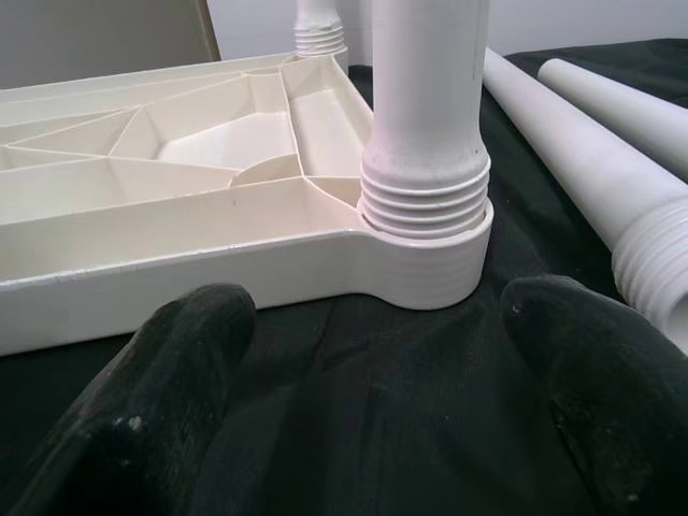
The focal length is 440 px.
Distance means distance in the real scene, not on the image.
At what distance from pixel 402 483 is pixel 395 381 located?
1.21 inches

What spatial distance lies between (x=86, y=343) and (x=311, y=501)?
10.2 centimetres

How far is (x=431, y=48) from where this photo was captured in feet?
0.375

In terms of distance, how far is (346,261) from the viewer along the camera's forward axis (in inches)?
6.09

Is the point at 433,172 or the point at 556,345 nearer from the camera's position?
the point at 556,345

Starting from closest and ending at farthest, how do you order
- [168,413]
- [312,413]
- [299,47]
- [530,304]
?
[168,413] → [530,304] → [312,413] → [299,47]

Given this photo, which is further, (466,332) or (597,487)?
(466,332)

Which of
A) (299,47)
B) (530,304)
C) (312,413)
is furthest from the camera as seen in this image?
(299,47)

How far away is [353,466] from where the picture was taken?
11.2cm

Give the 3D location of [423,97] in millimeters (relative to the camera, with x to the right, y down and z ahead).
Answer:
(22, -43, 122)

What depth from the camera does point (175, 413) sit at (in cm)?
6.2

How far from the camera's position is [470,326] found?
0.485ft

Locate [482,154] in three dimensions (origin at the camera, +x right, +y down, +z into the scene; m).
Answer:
(0.043, -0.031, 0.137)

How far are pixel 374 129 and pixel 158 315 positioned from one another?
0.089m

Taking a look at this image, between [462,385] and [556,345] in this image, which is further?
[462,385]

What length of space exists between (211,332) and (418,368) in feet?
0.260

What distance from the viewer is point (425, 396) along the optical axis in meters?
0.127

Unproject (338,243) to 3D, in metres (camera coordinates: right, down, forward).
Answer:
(-0.002, -0.003, 0.149)

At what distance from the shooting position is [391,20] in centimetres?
11.4

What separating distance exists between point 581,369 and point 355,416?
0.231 feet

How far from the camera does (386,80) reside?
4.87 inches

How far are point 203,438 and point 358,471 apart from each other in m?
0.056

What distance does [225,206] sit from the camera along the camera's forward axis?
15.9 cm
